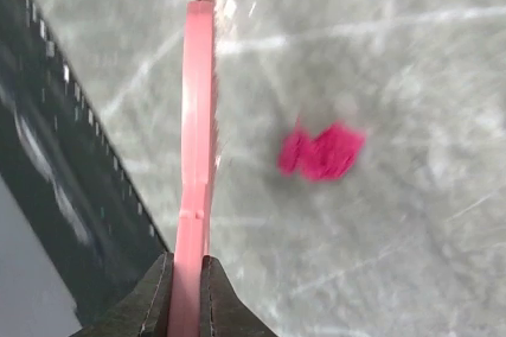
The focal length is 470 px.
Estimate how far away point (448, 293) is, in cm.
31.9
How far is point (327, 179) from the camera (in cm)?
32.4
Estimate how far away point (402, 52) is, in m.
0.283
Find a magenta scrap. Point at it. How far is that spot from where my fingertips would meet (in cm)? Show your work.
Where the fingertips would meet: pixel (187, 267), depth ≈ 14.9 cm
Magenta scrap: pixel (320, 151), depth ≈ 30.5 cm
Forward = object depth - fingertip depth = 30.5 - 14.9 = 15.6 cm
Right of the fingertips ≈ 8.1 cm
Down from the fingertips ≈ -5.7 cm
Total distance = sqrt(forward^2 + right^2 + down^2) = sqrt(15.6^2 + 8.1^2 + (-5.7)^2) = 18.5 cm
